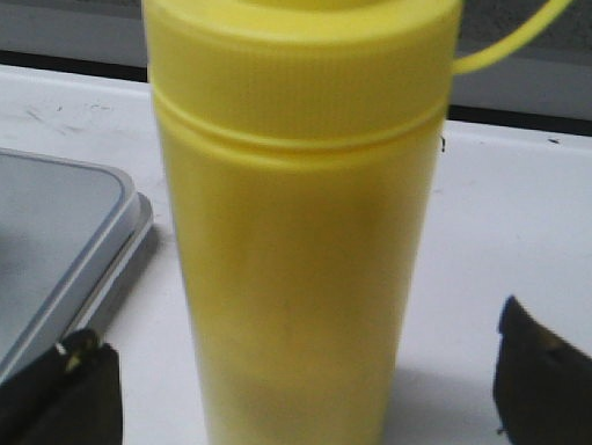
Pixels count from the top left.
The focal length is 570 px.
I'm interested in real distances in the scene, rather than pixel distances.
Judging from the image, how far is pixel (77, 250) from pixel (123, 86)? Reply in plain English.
Going straight from pixel (77, 250) to pixel (123, 86) covers 20.7 centimeters.
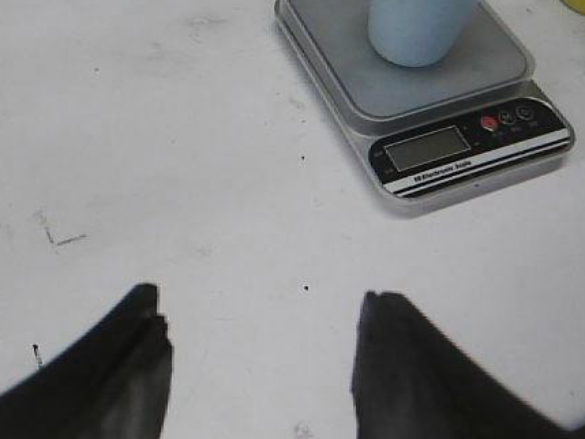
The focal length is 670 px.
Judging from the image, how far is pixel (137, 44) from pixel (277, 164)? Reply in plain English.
Going straight from pixel (137, 44) to pixel (277, 164) covers 14.9 centimeters.
